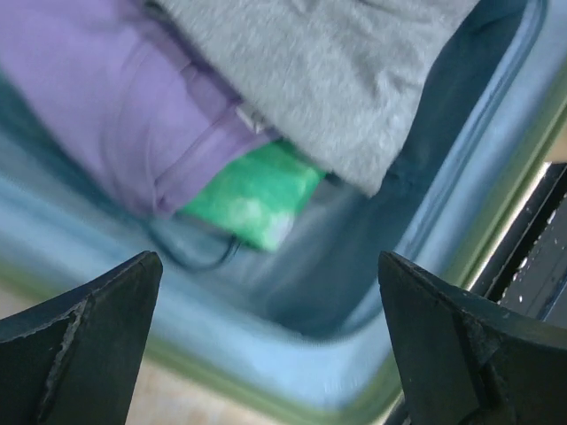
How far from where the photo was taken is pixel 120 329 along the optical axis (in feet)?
0.354

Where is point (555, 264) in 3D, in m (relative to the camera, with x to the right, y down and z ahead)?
(0.309, 0.059, 0.445)

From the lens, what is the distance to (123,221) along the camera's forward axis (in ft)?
0.955

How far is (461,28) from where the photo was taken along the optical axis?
382 mm

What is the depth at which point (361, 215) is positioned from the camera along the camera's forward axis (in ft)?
1.167

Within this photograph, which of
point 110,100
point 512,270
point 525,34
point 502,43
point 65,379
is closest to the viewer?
point 65,379

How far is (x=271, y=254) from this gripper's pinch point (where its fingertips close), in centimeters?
19.0

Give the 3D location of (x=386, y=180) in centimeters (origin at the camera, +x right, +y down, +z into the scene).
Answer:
(9.6, -3.0, 36.2)

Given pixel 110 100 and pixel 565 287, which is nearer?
pixel 110 100

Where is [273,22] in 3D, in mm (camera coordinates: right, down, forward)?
(-7, -126, 253)

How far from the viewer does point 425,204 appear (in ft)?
0.910

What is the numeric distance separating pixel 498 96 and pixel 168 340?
28.3 cm

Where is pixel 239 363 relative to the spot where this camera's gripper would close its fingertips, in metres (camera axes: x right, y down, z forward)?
(-0.020, 0.070, 0.077)

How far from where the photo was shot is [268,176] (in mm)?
289

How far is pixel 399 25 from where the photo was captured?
277mm

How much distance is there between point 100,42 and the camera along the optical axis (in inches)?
8.38

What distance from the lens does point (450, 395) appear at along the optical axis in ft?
0.304

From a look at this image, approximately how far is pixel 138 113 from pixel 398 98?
0.588ft

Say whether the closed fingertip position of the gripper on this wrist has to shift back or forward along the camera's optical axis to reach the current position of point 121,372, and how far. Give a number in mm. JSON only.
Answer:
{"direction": "back", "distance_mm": 40}

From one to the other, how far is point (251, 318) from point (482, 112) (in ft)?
0.732

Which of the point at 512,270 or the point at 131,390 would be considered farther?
the point at 512,270

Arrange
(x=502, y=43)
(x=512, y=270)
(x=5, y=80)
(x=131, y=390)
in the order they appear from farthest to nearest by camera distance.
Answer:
(x=512, y=270) → (x=502, y=43) → (x=5, y=80) → (x=131, y=390)

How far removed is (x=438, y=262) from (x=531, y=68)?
16.4 cm

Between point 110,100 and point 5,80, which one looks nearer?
point 110,100

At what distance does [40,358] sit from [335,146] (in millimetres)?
224

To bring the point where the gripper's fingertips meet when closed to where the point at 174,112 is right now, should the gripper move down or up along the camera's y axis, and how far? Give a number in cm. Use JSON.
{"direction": "up", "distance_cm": 8.4}

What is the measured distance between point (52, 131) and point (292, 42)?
16.4cm
